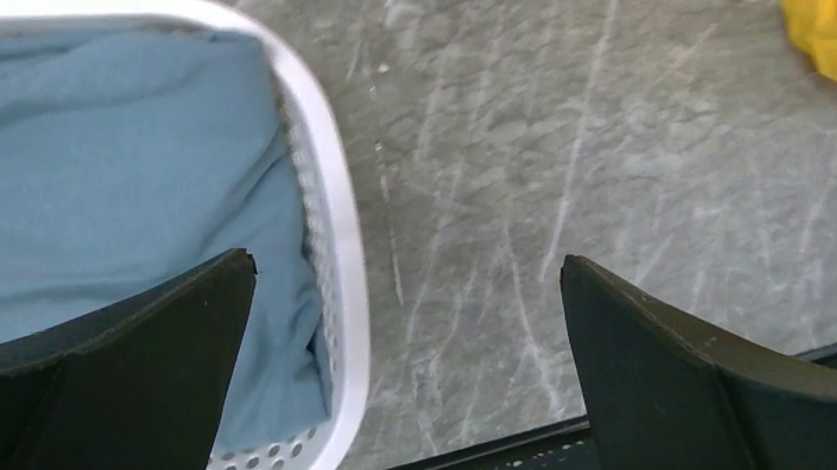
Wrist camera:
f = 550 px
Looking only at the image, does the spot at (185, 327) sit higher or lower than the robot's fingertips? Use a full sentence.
In the image, the spot at (185, 327) appears lower than the robot's fingertips.
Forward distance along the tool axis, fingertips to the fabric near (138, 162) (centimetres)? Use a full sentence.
Along the tool axis, the fabric near (138, 162) sits beyond the tool tip by 8.6 centimetres.
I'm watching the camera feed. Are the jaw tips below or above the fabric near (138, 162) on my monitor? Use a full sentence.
In the camera image, the jaw tips are below the fabric near (138, 162).
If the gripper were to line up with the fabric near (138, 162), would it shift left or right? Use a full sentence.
Relative to my fingers, the fabric near (138, 162) is on my left.
